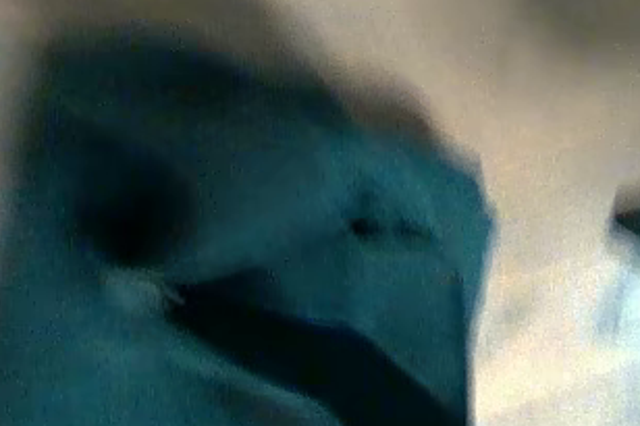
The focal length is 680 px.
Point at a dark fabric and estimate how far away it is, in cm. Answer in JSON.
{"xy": [244, 252], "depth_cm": 27.3}
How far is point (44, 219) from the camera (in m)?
0.256
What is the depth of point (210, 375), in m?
0.274
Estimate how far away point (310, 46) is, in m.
0.282
